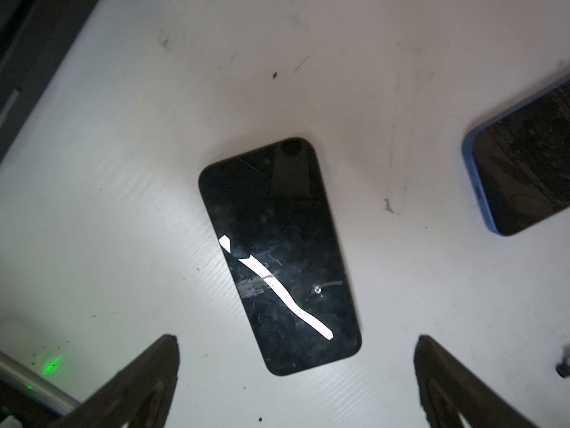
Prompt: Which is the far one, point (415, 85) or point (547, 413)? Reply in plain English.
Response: Comparing point (415, 85) with point (547, 413), the object at greater depth is point (547, 413).

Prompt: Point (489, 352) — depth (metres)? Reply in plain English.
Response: The camera's distance to point (489, 352) comes out to 0.18 m.

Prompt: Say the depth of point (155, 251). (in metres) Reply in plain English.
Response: Relative to the camera, point (155, 251) sits at a depth of 0.16 m.

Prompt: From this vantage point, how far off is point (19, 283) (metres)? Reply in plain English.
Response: Along the camera's viewing axis, point (19, 283) is 0.16 m out.

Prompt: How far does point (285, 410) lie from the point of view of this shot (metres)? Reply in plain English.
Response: Measured from the camera, point (285, 410) is 0.19 m away.

